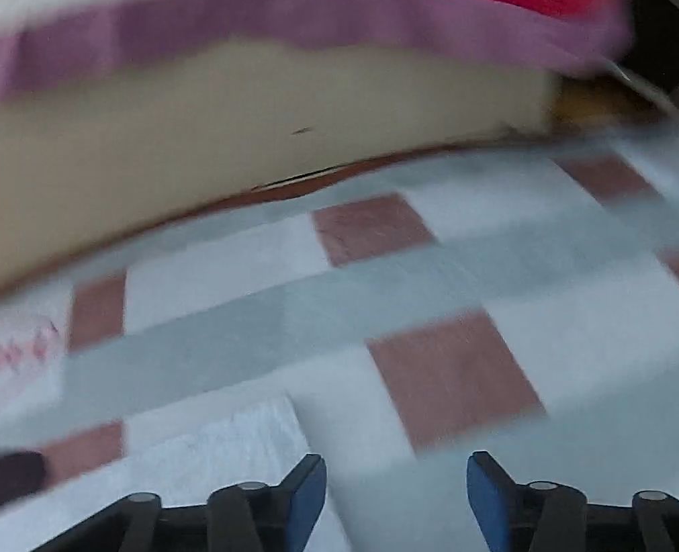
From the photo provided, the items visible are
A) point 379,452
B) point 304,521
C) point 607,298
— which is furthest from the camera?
point 607,298

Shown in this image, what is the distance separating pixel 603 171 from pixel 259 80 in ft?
0.900

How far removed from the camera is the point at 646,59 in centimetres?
40.0

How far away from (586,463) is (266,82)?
11.98 inches

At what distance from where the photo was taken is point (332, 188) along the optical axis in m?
0.372

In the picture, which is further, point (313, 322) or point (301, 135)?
point (301, 135)

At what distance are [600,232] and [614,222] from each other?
19 millimetres

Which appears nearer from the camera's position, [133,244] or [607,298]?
[607,298]

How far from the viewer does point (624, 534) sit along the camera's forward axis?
0.072 meters

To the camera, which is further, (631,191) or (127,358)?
(631,191)

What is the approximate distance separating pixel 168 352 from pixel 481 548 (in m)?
0.197

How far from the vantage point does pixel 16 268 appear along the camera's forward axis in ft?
1.138

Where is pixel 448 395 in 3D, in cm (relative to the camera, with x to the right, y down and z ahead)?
(5.2, 5.7, 23.0)

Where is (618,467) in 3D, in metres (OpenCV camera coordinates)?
(0.125, 0.083, 0.188)

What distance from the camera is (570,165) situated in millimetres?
371

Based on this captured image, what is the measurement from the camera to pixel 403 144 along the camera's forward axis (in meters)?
0.396

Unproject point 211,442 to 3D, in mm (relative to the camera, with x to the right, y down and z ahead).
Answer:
(-63, 78, 227)

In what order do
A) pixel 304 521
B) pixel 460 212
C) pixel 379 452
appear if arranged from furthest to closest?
pixel 460 212, pixel 379 452, pixel 304 521

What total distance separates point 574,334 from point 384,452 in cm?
12.3

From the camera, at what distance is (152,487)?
212 millimetres

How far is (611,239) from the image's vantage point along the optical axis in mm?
302

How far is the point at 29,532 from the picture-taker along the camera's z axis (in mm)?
196

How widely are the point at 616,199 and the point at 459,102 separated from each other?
14.7 cm
